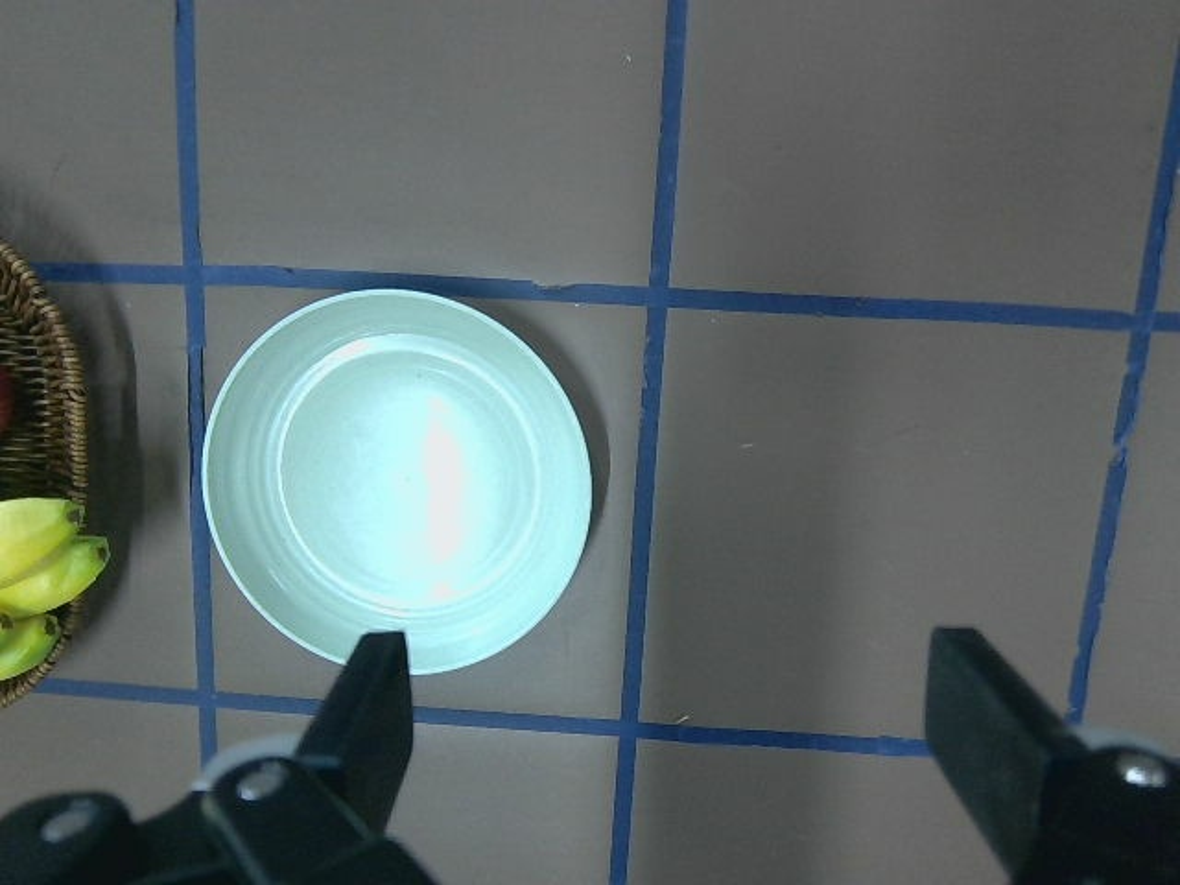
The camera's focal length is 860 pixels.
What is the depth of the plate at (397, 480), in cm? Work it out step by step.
Actual span: about 19.5 cm
Opposite edges: (204, 453), (591, 508)
Span in the image = sqrt((591 - 204)^2 + (508 - 453)^2) = 391 px
Depth = focal length * actual span / span in the image = 860 * 19.5 / 391 = 42.9 cm
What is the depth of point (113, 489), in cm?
46.4
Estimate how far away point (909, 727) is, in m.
0.469
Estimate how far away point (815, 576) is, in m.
0.455
